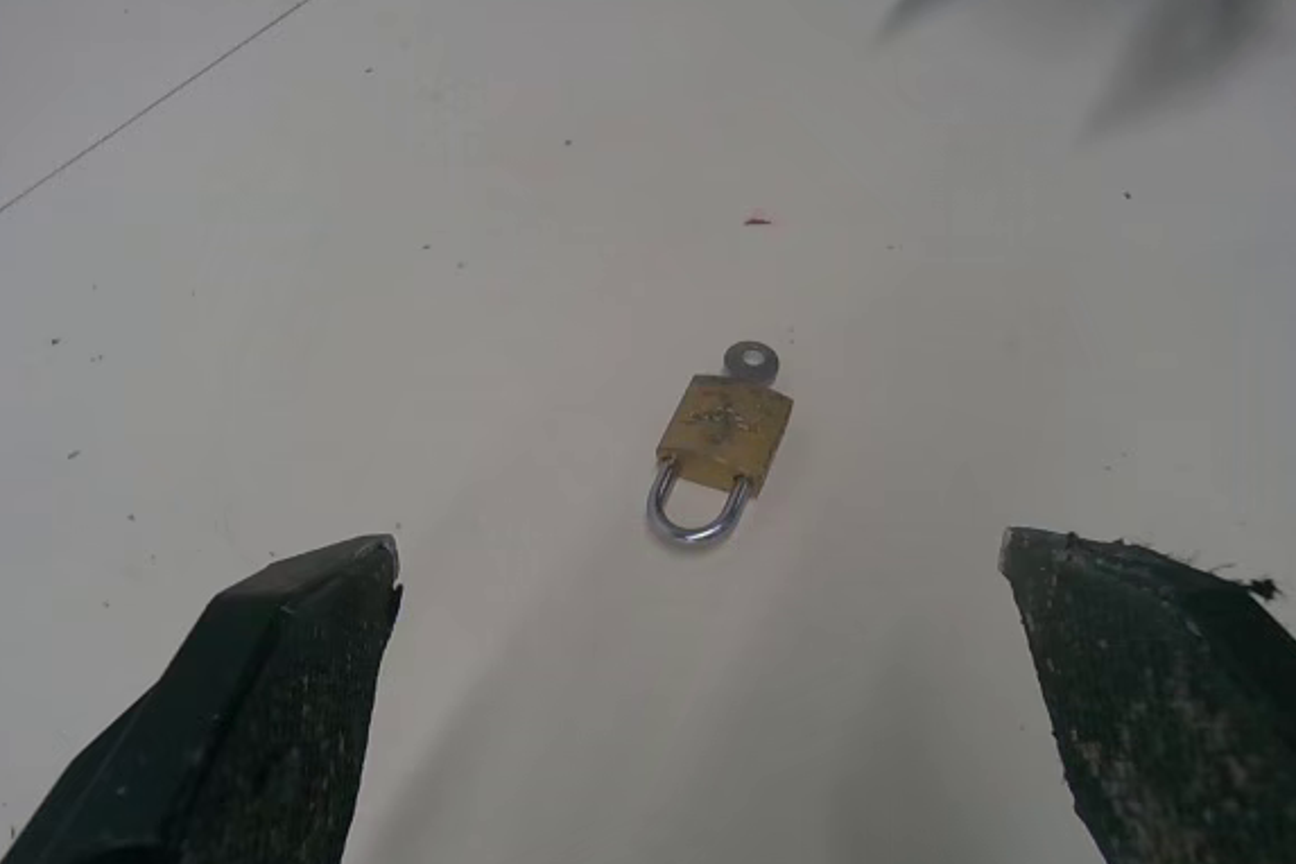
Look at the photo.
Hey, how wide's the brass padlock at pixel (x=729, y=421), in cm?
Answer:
2.3 cm.
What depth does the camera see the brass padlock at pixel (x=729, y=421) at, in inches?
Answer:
7.4 in.
